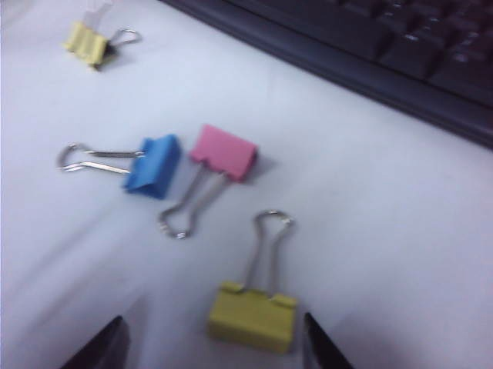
is the blue clip at <154, 163> on the left or right of the robot's hand in this shot? Left
Gripper should avoid the blue clip at <154, 163>. Up or down in the image? Down
Is the pink clip at <225, 152> within 1 inch of the gripper's fingertips, taking the shortest straight path? No
